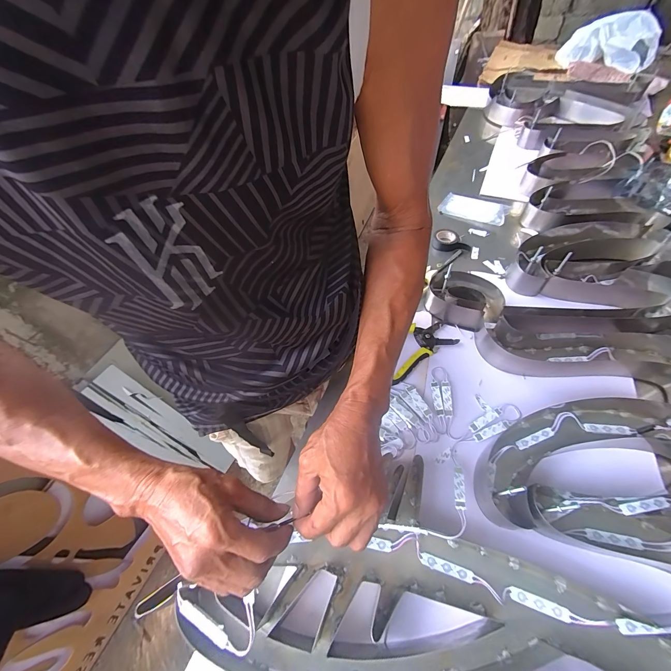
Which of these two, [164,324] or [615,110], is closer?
[164,324]

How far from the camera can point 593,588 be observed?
0.337 meters

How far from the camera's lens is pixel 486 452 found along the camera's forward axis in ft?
1.385

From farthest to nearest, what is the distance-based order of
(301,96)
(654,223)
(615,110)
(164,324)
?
(615,110) > (654,223) > (164,324) > (301,96)

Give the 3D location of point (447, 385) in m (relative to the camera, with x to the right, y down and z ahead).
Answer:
(0.181, 0.081, 0.480)

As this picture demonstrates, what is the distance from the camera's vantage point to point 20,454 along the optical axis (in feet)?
0.850

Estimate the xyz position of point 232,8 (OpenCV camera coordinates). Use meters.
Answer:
(-0.044, -0.141, 0.128)

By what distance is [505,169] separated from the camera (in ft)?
3.685

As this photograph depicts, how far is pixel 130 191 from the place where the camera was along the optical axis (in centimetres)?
16.0

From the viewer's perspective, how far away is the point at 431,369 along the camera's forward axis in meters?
0.510

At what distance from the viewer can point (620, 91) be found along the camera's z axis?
1037 mm

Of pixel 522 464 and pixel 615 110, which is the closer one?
pixel 522 464

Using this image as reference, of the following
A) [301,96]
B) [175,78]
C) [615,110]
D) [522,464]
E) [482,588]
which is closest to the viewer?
[175,78]

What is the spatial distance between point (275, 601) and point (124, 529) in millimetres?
936

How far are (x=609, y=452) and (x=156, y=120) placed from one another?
0.600 m

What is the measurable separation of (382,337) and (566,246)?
0.610 metres

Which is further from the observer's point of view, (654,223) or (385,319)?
(654,223)

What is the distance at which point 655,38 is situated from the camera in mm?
1065

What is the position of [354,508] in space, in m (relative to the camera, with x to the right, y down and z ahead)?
(0.015, 0.142, 0.244)

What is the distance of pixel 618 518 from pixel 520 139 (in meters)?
1.049

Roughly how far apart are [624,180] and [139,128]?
1028 mm

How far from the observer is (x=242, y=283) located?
0.799ft

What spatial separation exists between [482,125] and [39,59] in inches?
53.23
